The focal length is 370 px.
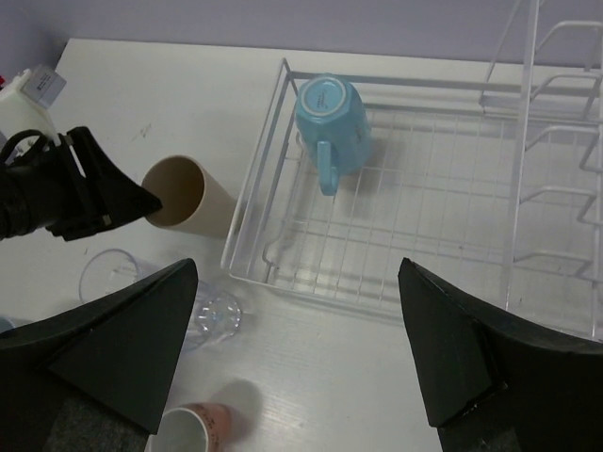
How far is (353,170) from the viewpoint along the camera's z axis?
518 mm

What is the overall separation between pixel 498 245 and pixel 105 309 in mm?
457

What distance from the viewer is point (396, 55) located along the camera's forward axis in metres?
0.555

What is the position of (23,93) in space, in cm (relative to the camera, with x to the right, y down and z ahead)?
(-24.5, -11.1, 31.3)

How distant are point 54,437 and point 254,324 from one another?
42.5cm

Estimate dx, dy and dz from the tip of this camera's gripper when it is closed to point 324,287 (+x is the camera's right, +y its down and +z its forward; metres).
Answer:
(0.025, 0.065, 0.334)

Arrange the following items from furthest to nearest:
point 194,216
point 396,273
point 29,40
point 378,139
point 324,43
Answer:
point 29,40
point 324,43
point 378,139
point 396,273
point 194,216

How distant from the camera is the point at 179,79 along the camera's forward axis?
63.1 centimetres

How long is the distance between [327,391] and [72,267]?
43.1cm

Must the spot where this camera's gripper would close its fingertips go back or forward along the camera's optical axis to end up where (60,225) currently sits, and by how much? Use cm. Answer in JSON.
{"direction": "forward", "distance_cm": 20.4}

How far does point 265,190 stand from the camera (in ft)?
1.764

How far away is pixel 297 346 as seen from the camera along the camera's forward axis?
0.469 meters

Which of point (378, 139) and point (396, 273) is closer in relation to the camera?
point (396, 273)

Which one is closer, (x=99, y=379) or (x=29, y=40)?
(x=99, y=379)

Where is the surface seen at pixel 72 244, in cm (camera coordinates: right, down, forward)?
(-37.6, 3.2, 58.1)

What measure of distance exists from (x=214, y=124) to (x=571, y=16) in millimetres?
493

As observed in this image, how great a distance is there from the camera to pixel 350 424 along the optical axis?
431 mm

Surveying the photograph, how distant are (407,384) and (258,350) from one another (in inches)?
7.40

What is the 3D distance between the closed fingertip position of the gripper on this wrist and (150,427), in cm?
7.2

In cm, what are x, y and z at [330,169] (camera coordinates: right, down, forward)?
(2.4, -6.0, 41.3)

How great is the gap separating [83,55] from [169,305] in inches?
30.63

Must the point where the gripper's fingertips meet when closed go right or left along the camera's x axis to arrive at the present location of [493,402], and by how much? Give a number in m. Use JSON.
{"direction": "right", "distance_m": 0.042}

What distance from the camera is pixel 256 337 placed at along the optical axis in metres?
0.482

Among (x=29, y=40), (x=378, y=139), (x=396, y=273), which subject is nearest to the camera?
(x=396, y=273)

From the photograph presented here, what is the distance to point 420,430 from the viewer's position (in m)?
0.415

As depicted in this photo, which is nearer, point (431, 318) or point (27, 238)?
point (431, 318)

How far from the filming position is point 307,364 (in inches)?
18.10
